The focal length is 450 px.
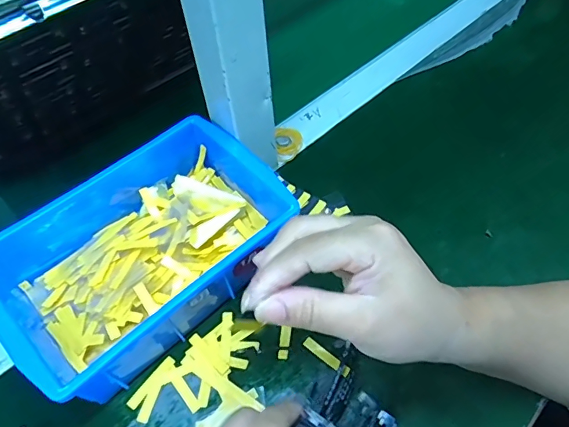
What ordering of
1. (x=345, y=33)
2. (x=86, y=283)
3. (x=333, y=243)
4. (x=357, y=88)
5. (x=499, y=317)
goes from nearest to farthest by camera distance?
(x=333, y=243), (x=499, y=317), (x=86, y=283), (x=357, y=88), (x=345, y=33)

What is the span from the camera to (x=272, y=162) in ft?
1.427

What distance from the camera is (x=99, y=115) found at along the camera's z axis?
19.79 inches

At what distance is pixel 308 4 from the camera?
189.1cm

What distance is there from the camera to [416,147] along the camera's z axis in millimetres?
459

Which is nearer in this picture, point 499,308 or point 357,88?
point 499,308

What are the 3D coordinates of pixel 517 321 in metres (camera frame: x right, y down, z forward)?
(0.133, 0.062, 0.245)

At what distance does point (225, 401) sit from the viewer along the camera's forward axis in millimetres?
327

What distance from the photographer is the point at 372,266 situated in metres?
0.219

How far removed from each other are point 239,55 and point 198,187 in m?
0.118

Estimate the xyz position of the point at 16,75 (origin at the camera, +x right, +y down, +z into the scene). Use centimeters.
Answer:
(-17.4, -9.1, 31.7)

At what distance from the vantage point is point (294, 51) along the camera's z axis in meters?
2.047

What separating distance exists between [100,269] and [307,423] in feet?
0.644

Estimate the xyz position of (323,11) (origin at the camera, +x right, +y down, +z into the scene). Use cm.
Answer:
(17.1, -85.3, 187.8)

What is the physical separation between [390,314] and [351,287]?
0.080 feet

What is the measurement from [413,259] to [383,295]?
2.9 centimetres

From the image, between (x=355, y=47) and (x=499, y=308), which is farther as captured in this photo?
(x=355, y=47)

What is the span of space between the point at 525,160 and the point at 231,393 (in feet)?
1.217

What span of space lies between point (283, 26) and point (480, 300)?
1982 mm

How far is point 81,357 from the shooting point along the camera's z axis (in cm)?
33.6

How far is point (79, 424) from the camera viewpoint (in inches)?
13.07

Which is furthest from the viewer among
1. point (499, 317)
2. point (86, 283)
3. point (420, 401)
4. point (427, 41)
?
point (427, 41)

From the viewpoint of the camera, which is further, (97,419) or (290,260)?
(97,419)
